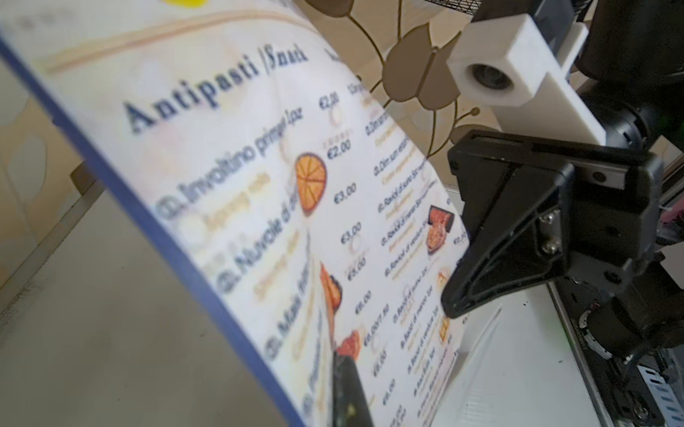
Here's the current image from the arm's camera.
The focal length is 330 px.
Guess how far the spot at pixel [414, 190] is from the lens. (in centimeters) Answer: Looks like 14.4 centimeters.
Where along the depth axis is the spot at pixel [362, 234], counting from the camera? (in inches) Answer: About 4.8 inches from the camera.
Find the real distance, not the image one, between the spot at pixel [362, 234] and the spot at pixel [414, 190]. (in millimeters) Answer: Around 36 millimeters.
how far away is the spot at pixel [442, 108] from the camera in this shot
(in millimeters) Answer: That's 629 millimeters.
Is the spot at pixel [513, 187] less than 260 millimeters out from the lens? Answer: yes
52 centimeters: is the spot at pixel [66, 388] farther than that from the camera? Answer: no
